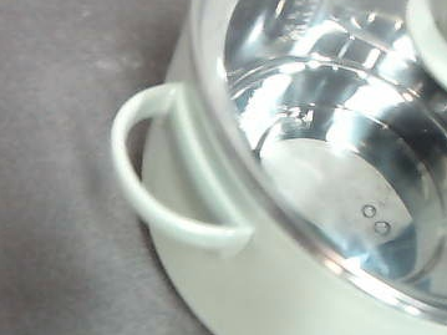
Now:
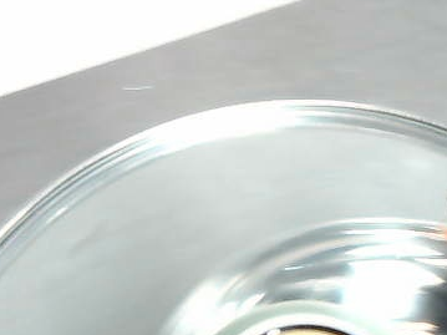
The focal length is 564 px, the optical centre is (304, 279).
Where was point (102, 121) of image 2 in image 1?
out of view
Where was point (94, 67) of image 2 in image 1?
out of view
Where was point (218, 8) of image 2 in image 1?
out of view
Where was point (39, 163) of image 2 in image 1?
out of view
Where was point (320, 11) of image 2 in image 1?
out of view
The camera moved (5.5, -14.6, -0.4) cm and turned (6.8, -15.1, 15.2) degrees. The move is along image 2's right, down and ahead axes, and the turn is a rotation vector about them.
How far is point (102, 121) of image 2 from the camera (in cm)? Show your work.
Match in image 1: out of view, so can't triangulate
Depth ≈ 57.8 cm
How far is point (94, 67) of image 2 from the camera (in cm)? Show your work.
Match in image 1: out of view, so can't triangulate
Depth ≈ 62.5 cm
